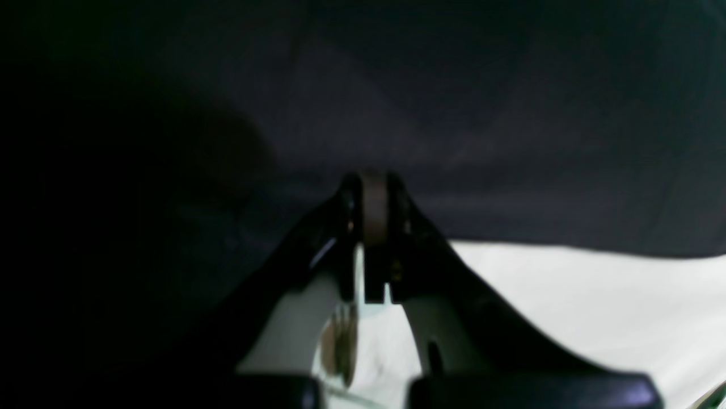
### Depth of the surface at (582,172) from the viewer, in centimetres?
18.6

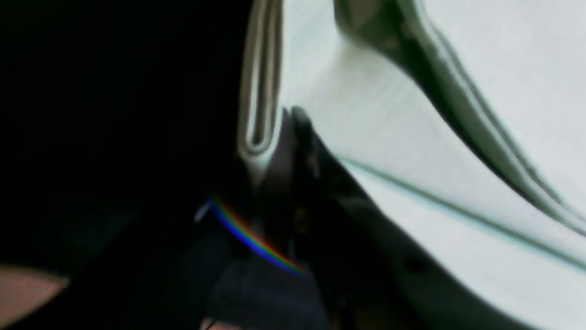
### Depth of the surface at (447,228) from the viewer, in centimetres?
18.4

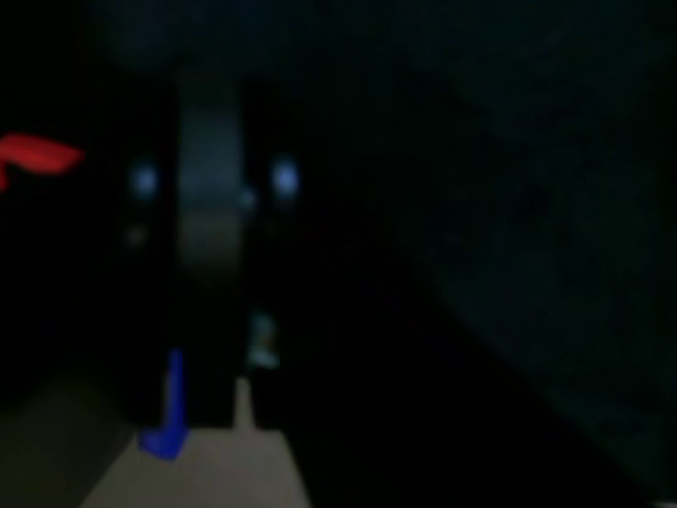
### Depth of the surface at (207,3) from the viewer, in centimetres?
18.0

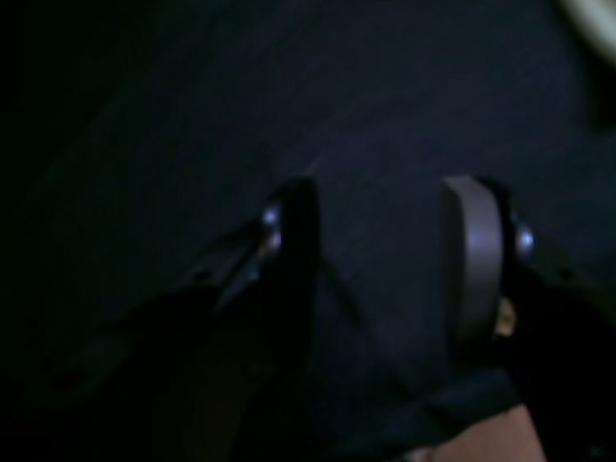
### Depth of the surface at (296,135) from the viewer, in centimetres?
23.1

